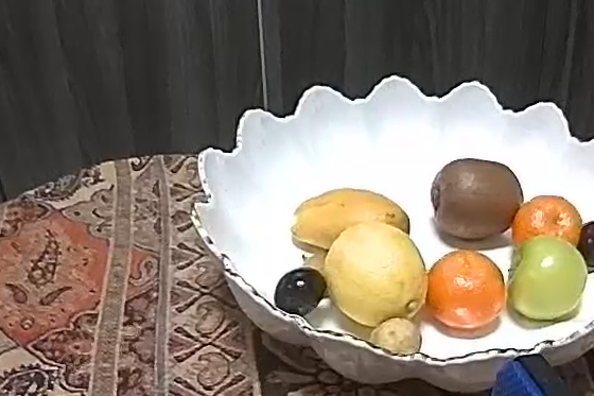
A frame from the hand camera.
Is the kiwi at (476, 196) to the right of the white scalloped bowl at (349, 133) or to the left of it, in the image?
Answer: Right
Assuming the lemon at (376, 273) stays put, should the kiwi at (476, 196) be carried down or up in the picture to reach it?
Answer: Down
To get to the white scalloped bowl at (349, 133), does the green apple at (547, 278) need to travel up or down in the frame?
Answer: Up
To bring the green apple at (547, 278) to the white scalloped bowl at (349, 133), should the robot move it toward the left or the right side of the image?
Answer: Left
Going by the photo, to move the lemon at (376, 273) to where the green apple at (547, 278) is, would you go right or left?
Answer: Right
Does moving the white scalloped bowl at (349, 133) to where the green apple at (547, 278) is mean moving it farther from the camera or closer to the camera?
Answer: Closer
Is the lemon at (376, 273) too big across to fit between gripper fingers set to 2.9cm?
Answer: Yes
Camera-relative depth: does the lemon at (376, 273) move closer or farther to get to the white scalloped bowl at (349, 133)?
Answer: Farther
